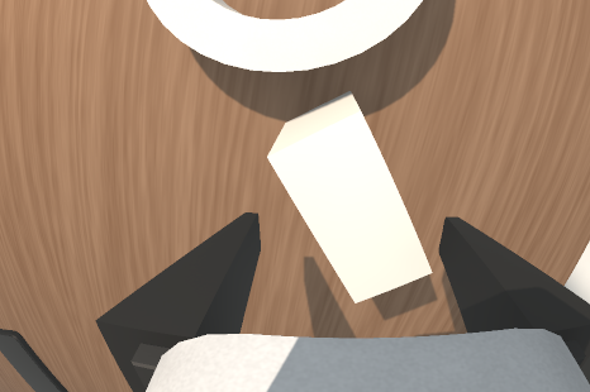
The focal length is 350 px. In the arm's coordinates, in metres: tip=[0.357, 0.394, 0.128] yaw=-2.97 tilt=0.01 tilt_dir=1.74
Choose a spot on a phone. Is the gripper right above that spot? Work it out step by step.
Phone: at (37, 373)
Going straight down, the gripper lands at: (347, 189)
Error right in the picture ≈ -0.307 m
Error up in the picture ≈ -0.213 m
Picture right, in the arm's axes = (cos(yaw), sin(yaw)) = (cos(-2.97), sin(-2.97)) = (-0.985, -0.171)
Picture up, in the arm's axes = (-sin(yaw), cos(yaw)) = (0.171, -0.985)
Move = error right * picture right + error up * picture up = -0.307 * (-0.985, -0.171) + (-0.213) * (0.171, -0.985) = (0.266, 0.262) m
Target = tip + move = (0.357, 0.394) + (0.266, 0.262) = (0.623, 0.656) m
Length of the move = sqrt(0.266^2 + 0.262^2) = 0.373 m
Lined up (within 0.02 m)? 0.373 >= 0.02, so no
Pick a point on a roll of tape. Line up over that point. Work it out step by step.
Roll of tape: at (285, 39)
Going straight down, the gripper lands at: (347, 189)
Error right in the picture ≈ -0.025 m
Error up in the picture ≈ 0.066 m
Picture right, in the arm's axes = (cos(yaw), sin(yaw)) = (cos(-2.97), sin(-2.97)) = (-0.985, -0.171)
Picture up, in the arm's axes = (-sin(yaw), cos(yaw)) = (0.171, -0.985)
Move = error right * picture right + error up * picture up = -0.025 * (-0.985, -0.171) + 0.066 * (0.171, -0.985) = (0.036, -0.061) m
Target = tip + move = (0.357, 0.394) + (0.036, -0.061) = (0.393, 0.333) m
Length of the move = sqrt(0.036^2 + (-0.061)^2) = 0.071 m
Lined up already (within 0.02 m)? 0.071 >= 0.02, so no
